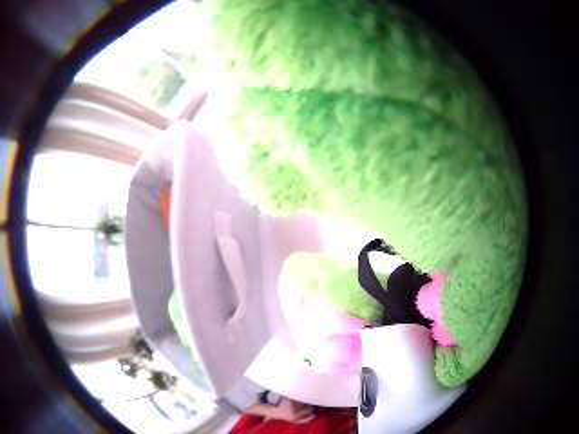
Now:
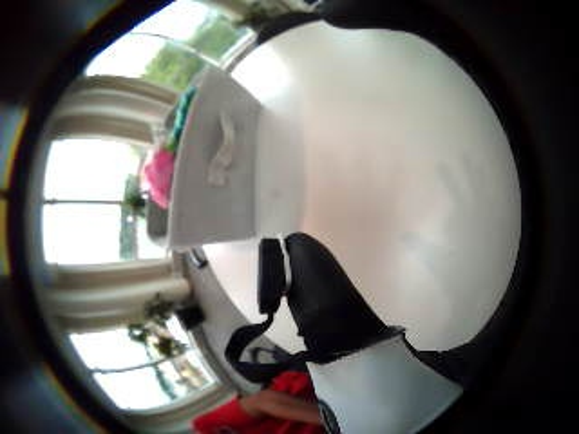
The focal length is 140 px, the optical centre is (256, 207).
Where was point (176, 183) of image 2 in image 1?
[209, 347]
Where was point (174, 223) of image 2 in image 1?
[215, 369]
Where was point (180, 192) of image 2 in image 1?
[214, 350]
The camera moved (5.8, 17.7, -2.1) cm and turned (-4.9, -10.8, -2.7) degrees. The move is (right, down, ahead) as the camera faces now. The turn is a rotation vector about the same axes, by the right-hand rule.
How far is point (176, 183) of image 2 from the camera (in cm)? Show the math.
Match in image 1: (209, 347)
Lens distortion: too large to triangulate
Depth by eye ~ 15.3 cm
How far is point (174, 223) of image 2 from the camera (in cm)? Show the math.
Match in image 1: (215, 369)
Lens distortion: too large to triangulate
Depth by eye ~ 15.2 cm
